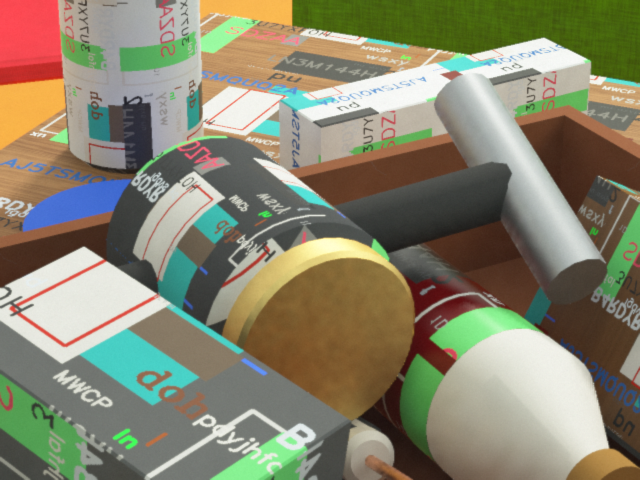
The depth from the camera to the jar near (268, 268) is 65 centimeters.
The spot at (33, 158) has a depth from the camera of 101 centimeters.
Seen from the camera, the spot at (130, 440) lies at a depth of 54 centimeters.
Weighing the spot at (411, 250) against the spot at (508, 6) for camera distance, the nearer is the spot at (411, 250).
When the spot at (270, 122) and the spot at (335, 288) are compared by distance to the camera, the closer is the spot at (335, 288).
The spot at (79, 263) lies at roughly 61 centimeters from the camera.
